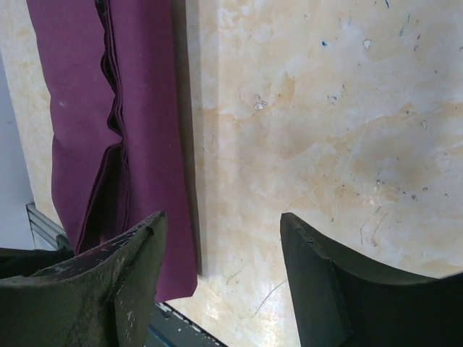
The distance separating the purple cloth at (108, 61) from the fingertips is 17.1 cm.
